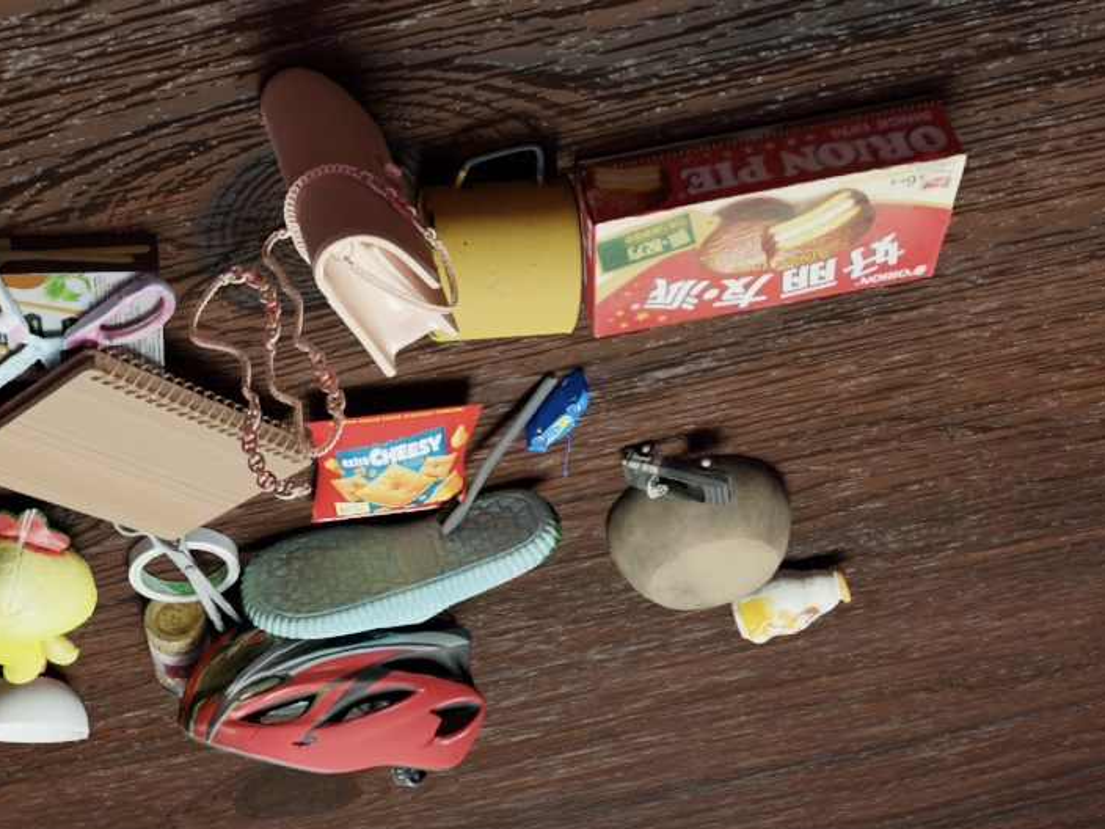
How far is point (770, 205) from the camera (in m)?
0.912
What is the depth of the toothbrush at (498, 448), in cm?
113.8
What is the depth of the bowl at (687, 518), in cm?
126.8
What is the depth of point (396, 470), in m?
1.108
